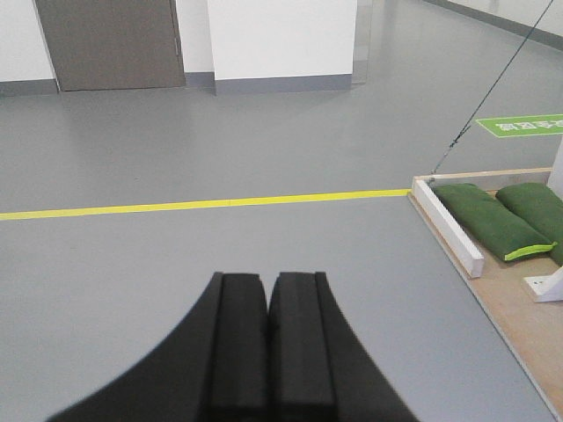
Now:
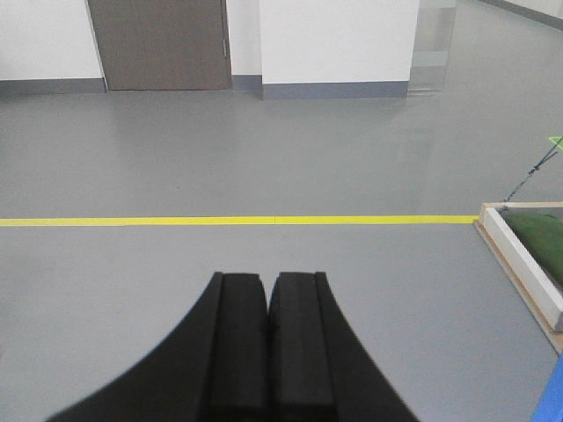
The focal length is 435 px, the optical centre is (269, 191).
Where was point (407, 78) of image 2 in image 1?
[350, 71]
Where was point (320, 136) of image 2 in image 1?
[271, 127]
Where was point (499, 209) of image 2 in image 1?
[427, 181]
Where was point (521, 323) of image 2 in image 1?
[444, 274]
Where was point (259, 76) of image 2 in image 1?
[212, 73]
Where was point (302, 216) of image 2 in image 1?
[255, 198]
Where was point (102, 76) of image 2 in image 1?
[54, 77]
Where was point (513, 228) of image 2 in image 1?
[439, 196]
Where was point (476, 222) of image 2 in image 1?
[409, 194]
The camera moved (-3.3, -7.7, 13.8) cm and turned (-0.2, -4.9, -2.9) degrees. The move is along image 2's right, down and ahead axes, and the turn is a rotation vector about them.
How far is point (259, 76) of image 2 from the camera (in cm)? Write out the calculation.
Match in image 1: (212, 73)
Lens distortion: small
Corrected for the turn = (212, 73) rotated by (0.2, 4.9, 2.9) degrees = (255, 70)
Shift in y = 70 − 76 = -6 px, too small to triangulate
Depth by eye ≈ 309.7 cm
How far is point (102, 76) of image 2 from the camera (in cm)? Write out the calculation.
Match in image 1: (54, 77)
Lens distortion: small
Corrected for the turn = (54, 77) rotated by (0.2, 4.9, 2.9) degrees = (104, 70)
Shift in y = 70 − 76 = -6 px, too small to triangulate
Depth by eye ≈ 316.0 cm
